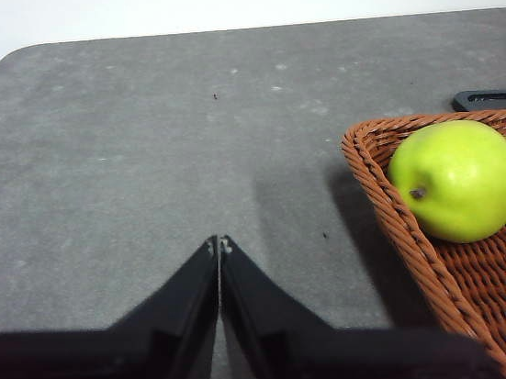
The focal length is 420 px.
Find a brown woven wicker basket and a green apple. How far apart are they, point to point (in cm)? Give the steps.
Brown woven wicker basket: pixel (474, 282), depth: about 23.9 cm
Green apple: pixel (447, 169), depth: about 22.9 cm
Gap across the image: about 6.8 cm
Depth gap = 23.9 - 22.9 = 1.0 cm
Straight-line distance = sqrt(gap across the image^2 + depth gap^2) = sqrt(6.8^2 + 1.0^2) = 6.9 cm
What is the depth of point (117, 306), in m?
0.258
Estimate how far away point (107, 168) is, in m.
0.387
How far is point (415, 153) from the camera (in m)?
0.245
